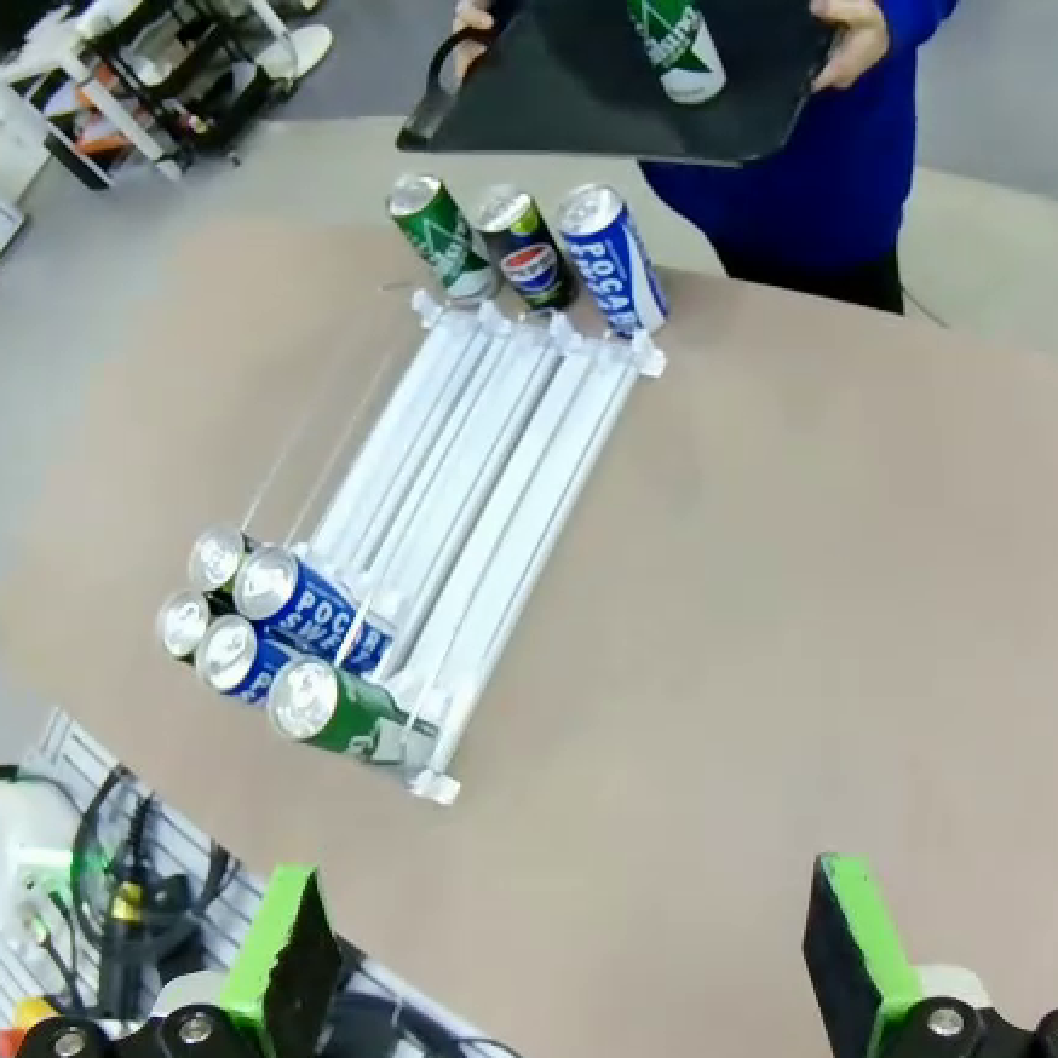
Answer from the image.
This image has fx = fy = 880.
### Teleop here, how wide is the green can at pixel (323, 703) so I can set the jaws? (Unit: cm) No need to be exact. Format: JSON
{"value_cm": 5}

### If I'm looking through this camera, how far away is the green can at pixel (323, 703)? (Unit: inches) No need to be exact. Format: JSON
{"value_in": 20}

